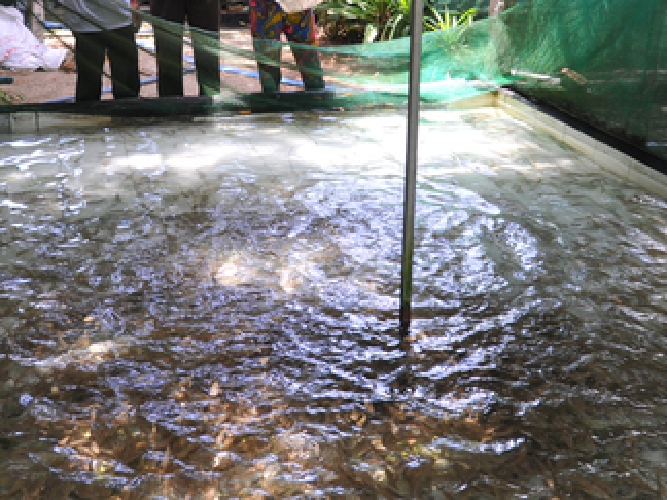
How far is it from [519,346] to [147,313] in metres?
1.38

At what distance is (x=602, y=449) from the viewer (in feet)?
9.13

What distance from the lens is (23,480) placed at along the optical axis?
8.42 feet

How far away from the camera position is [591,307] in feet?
12.0

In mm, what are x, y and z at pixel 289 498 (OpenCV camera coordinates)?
(-118, 661, 2535)

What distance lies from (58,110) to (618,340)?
4.02m

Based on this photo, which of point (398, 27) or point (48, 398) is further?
point (398, 27)

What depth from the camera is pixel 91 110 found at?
605 centimetres

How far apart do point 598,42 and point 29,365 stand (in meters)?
4.13

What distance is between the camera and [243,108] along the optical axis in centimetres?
631

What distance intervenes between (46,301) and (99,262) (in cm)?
39

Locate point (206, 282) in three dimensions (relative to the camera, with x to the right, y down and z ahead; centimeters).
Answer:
(-51, 13, 379)

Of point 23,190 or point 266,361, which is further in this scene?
point 23,190

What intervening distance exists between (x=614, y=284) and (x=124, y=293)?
1.99 metres

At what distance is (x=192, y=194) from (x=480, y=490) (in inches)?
103

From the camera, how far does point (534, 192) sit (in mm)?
4983

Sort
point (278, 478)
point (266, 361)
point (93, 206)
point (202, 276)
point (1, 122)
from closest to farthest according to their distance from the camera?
point (278, 478) → point (266, 361) → point (202, 276) → point (93, 206) → point (1, 122)

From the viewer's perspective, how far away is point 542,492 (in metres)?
2.59

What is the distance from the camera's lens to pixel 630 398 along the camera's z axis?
3058 millimetres

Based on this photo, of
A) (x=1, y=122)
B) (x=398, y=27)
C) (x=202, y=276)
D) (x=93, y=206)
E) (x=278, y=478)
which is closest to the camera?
(x=278, y=478)

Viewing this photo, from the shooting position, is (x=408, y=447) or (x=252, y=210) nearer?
(x=408, y=447)

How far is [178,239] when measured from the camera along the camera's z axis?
4.20 meters

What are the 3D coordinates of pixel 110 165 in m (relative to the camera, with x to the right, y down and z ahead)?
(-1.25, -0.47, 5.19)
